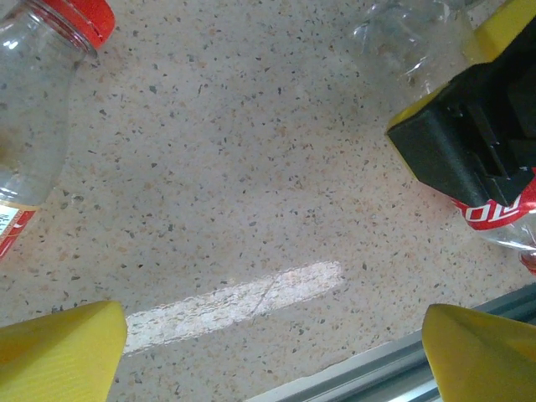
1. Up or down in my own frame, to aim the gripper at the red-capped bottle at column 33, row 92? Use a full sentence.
In the tool frame, pointing straight at the red-capped bottle at column 33, row 92 requires the gripper to move up.
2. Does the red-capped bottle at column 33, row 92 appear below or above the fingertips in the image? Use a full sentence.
The red-capped bottle at column 33, row 92 appears above the fingertips in the image.
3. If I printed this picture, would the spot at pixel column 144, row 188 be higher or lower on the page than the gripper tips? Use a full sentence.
In the picture, the spot at pixel column 144, row 188 appears higher than the gripper tips.
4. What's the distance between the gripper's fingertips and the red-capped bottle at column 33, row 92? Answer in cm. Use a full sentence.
Measured from the fingertips, the red-capped bottle at column 33, row 92 is 15.3 centimetres away.
